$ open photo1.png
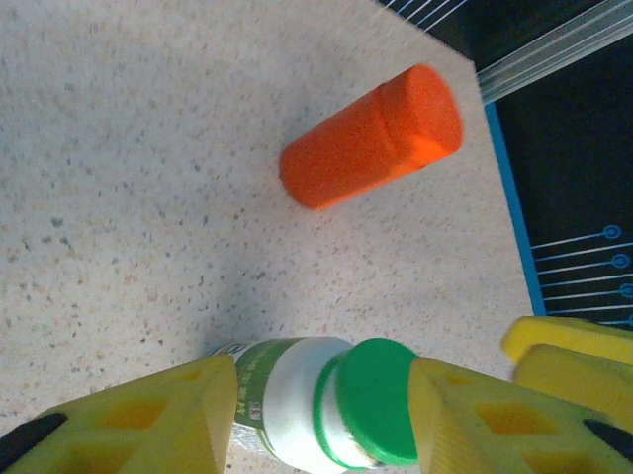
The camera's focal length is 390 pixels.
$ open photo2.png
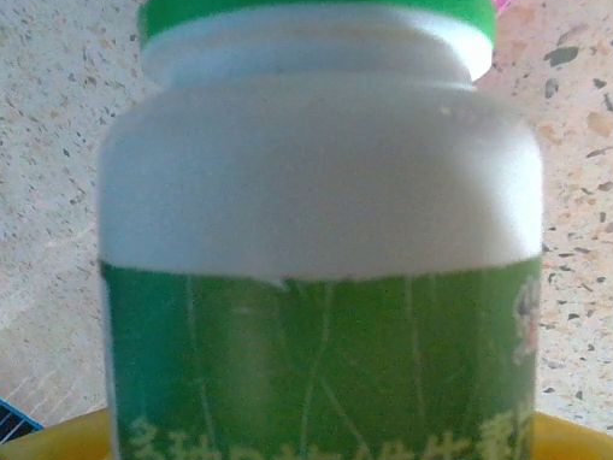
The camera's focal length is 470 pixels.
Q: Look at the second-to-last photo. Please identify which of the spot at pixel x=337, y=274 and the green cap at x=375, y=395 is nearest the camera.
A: The green cap at x=375, y=395.
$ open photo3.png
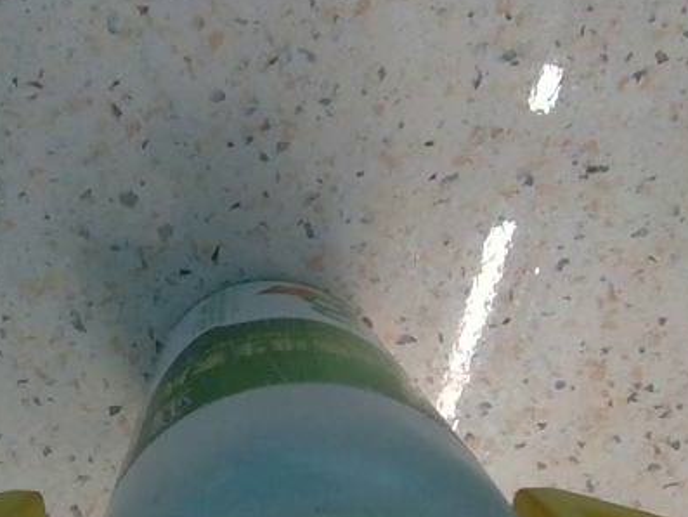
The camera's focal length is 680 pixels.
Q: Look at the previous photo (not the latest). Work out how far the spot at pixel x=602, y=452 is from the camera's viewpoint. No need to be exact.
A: It's about 62 millimeters away.
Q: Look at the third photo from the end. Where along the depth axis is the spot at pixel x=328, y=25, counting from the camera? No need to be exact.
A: I'd say 340 millimeters.
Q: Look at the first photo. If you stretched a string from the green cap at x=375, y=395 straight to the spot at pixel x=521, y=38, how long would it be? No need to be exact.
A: 558 millimeters
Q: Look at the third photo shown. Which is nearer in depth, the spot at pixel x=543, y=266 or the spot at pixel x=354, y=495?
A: I'd say the spot at pixel x=354, y=495.
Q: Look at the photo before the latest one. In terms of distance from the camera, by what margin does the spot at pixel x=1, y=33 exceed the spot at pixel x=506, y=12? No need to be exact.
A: By about 64 millimeters.
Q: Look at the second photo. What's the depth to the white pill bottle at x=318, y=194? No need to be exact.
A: Its depth is about 43 millimeters.
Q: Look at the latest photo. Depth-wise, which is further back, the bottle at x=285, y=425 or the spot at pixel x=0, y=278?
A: I think the spot at pixel x=0, y=278.
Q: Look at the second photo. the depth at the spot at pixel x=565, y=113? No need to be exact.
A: It's 86 millimeters away.
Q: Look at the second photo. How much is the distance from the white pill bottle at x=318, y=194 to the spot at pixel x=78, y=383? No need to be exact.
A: 358 millimeters
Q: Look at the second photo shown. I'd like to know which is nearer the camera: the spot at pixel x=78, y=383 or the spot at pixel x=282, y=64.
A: Should be the spot at pixel x=282, y=64.
